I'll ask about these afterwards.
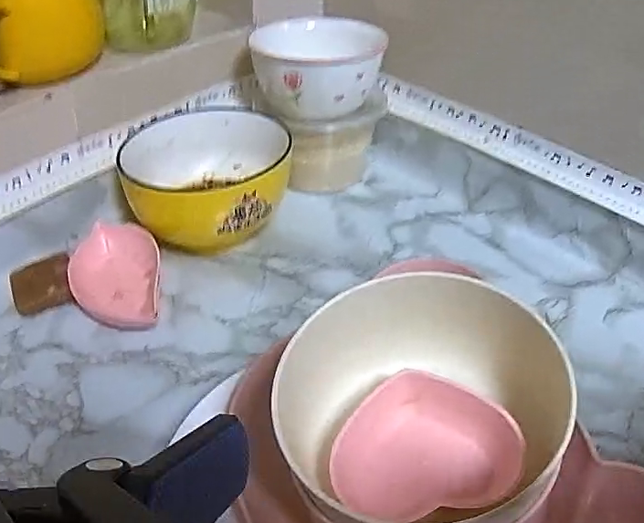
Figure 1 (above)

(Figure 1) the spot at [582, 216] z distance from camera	48.9 cm
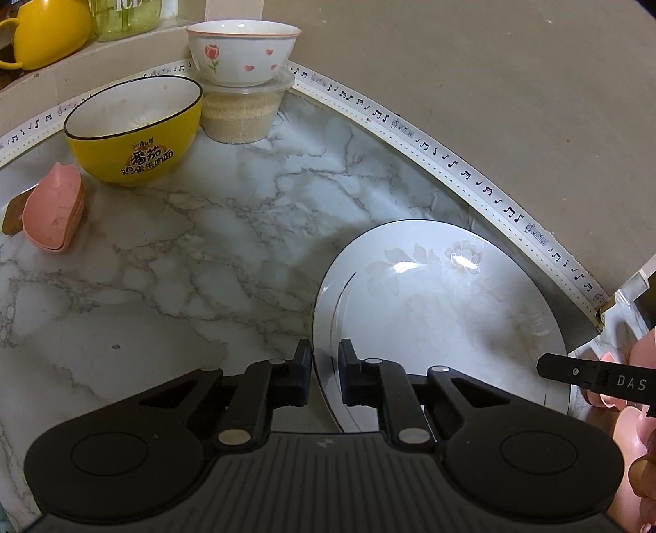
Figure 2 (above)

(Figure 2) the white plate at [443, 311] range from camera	22.6 cm
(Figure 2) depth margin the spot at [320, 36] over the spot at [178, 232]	3.5 cm
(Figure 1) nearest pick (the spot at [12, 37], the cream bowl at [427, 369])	the cream bowl at [427, 369]
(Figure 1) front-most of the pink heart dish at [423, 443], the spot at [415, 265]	the pink heart dish at [423, 443]
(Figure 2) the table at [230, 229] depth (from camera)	23.5 cm
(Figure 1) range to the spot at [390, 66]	59.2 cm
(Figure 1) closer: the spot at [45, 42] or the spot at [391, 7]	the spot at [45, 42]
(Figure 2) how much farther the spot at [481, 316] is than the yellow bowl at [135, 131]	5.6 cm
